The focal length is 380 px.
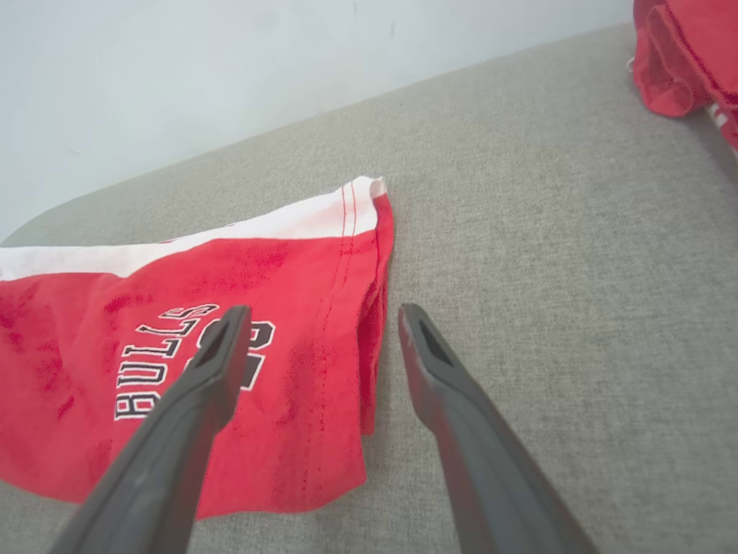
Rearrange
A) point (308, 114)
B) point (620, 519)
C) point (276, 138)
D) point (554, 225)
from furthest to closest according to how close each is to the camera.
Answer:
point (308, 114), point (276, 138), point (554, 225), point (620, 519)

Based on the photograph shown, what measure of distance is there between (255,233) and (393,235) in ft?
0.220

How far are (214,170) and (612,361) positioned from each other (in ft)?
0.933

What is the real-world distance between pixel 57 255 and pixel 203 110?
34.5 centimetres

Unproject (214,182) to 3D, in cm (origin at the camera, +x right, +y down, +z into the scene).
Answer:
(-11.7, -7.2, 27.9)

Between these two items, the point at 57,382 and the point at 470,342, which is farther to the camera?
the point at 57,382

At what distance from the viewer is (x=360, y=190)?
0.179 m

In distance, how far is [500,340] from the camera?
5.35 inches

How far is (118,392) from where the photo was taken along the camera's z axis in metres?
0.129

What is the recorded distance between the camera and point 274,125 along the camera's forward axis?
1.640 ft

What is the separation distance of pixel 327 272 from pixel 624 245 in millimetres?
111

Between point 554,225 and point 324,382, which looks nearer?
point 324,382

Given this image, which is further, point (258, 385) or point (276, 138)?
point (276, 138)

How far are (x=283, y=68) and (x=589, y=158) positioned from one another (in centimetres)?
38.5

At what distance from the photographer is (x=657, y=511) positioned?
0.099 m

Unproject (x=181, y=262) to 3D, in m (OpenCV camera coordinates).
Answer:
(-0.091, -0.007, 0.177)

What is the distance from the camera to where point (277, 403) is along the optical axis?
4.83 inches

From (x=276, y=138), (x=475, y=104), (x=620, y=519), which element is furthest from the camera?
(x=276, y=138)

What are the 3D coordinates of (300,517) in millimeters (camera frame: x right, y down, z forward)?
(-22, 78, 121)

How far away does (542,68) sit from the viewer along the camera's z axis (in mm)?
235

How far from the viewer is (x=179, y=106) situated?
48.7 cm

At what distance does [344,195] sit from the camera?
18.0 cm
